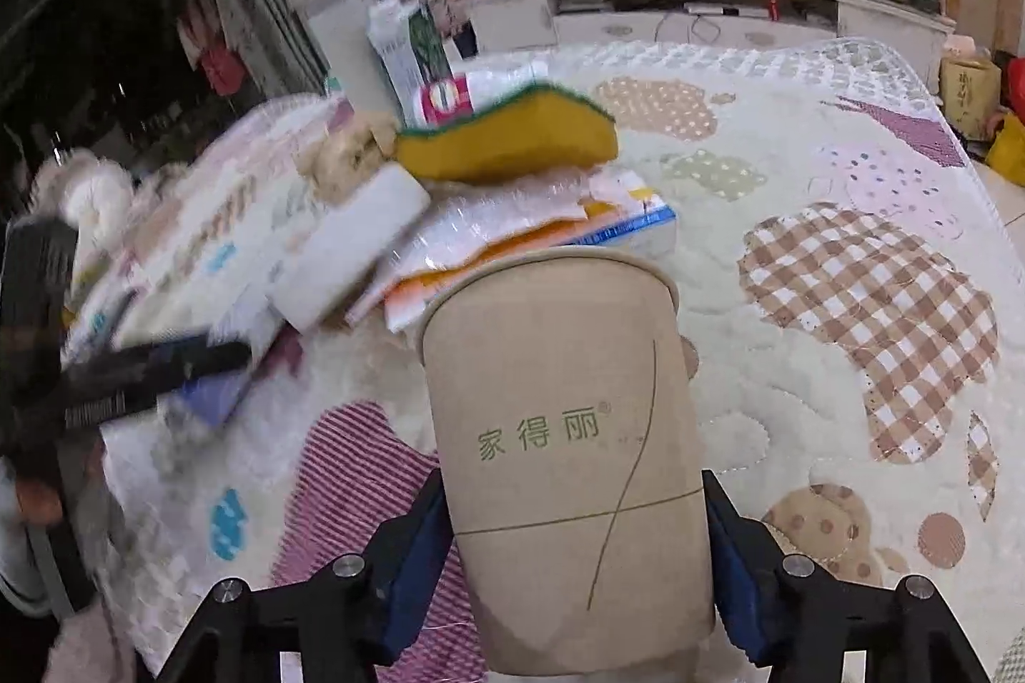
**will need to grip the brown paper cup at (554, 358), how wide is it
(Unit: inches) Reply in plain English.**
2.3 in, roughly.

**Camera-to-brown paper cup at (554, 358) range in inches? Reply in plain English.**
Roughly 3.6 in from the viewpoint.

